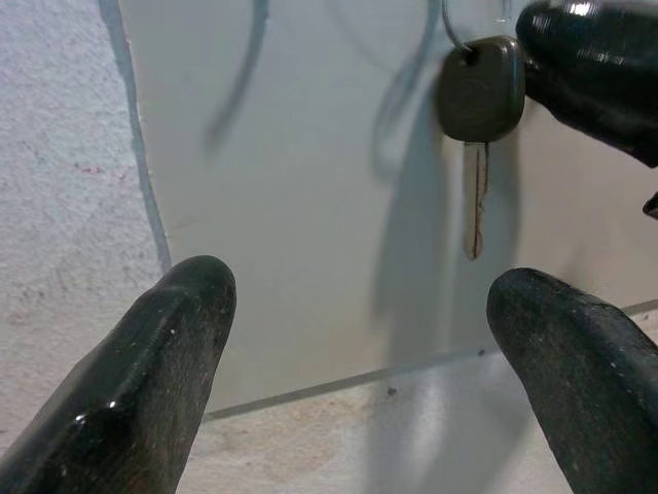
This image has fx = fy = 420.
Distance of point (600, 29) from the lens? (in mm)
118 mm
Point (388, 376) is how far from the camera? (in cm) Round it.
20 cm
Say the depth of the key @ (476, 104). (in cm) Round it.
15 cm
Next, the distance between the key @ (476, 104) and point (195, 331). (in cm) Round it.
12 cm
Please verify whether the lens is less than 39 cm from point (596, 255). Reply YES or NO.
YES
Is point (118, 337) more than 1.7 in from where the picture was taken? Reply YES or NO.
YES
